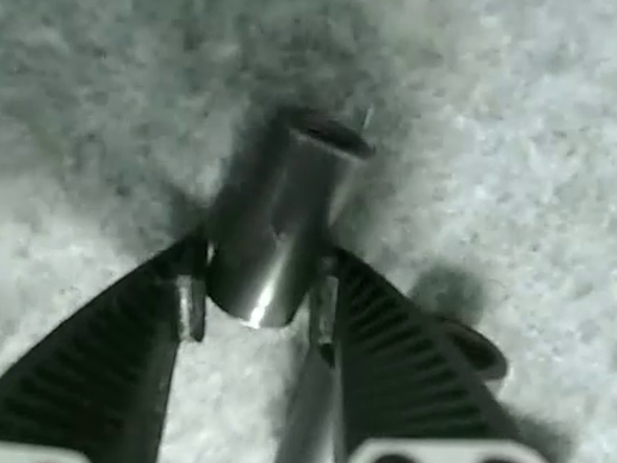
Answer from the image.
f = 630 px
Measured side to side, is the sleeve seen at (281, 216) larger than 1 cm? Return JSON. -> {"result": true}
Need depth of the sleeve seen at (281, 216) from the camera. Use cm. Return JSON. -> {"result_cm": 10.7}
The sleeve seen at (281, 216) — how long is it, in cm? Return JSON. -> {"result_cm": 3.9}
